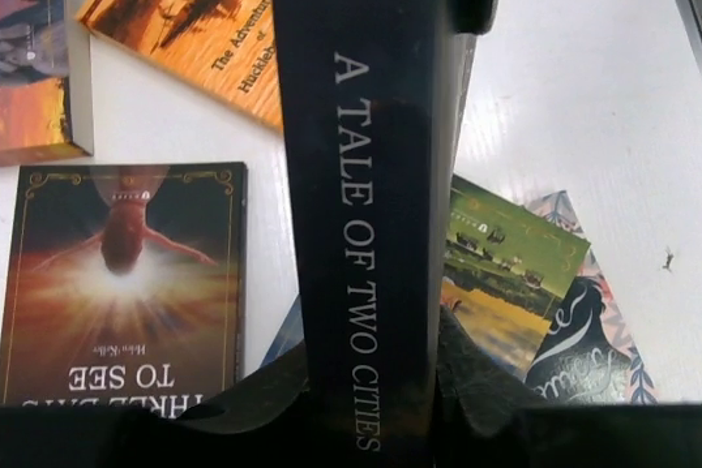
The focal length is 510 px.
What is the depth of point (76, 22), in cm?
34.9
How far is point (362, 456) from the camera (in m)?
0.083
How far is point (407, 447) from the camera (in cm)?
8.1
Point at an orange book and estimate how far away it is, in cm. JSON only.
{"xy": [183, 1], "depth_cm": 35.4}
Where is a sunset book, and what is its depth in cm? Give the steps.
Pixel: (123, 314)
Opposite edges: (9, 282), (243, 291)
Span in the image = sqrt((243 - 9)**2 + (291 - 282)**2) = 234 px
Physical span ~ 14.7 cm
Depth = focal length * physical span / span in the image = 510 * 14.7 / 234 = 32.0 cm
